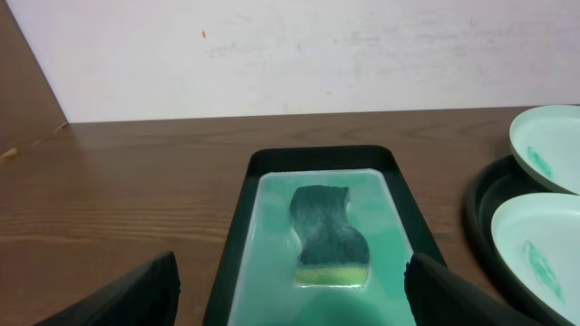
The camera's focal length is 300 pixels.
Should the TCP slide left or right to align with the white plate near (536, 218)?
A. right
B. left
A
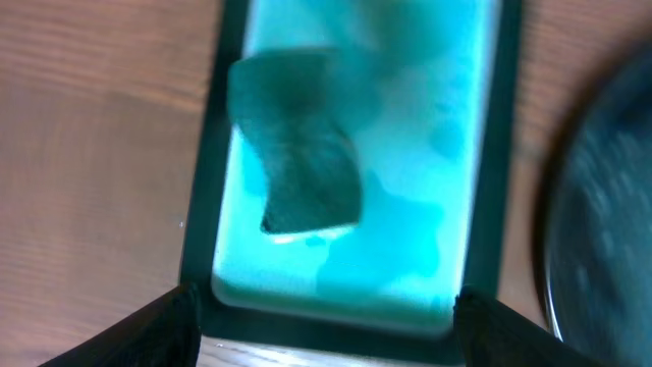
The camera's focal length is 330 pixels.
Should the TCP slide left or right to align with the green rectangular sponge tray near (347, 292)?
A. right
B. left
A
